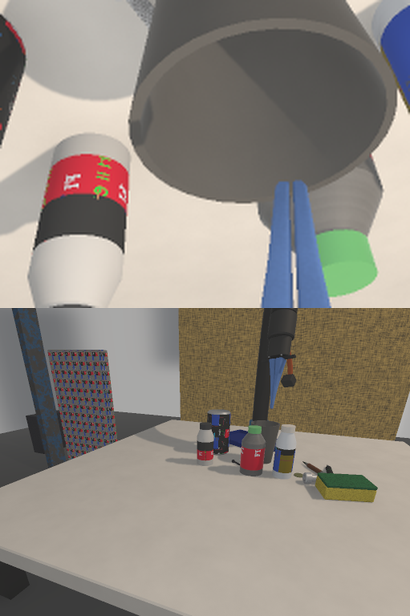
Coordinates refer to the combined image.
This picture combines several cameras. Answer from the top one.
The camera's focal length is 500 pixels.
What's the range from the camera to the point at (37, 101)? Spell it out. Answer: twenty-seven centimetres
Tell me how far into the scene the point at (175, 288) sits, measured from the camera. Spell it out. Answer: forty-five centimetres
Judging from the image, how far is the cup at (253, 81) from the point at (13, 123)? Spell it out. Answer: fifteen centimetres
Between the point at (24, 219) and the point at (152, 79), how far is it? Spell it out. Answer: twenty-six centimetres
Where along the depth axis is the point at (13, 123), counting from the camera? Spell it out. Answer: twenty-eight centimetres
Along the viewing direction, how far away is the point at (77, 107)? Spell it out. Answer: twenty-seven centimetres
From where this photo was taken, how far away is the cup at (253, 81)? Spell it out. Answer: nineteen centimetres
